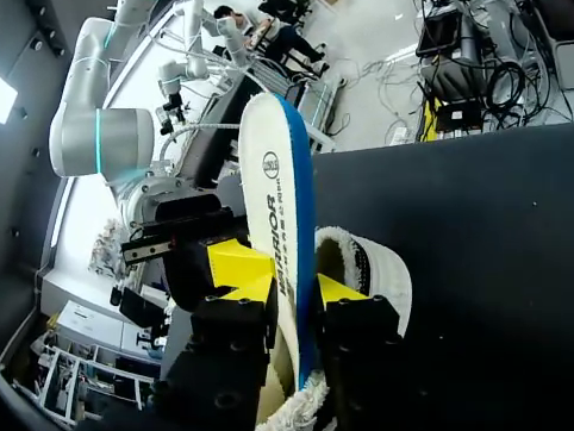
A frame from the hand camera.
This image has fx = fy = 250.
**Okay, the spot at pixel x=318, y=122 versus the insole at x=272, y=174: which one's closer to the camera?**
the insole at x=272, y=174

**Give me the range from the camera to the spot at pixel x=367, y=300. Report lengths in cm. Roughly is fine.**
9 cm

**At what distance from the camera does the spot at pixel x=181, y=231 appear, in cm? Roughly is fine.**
18 cm

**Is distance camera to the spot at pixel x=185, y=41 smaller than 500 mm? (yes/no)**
no

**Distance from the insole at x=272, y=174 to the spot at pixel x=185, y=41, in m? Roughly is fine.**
1.36 m

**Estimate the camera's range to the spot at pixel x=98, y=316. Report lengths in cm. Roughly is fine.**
312 cm

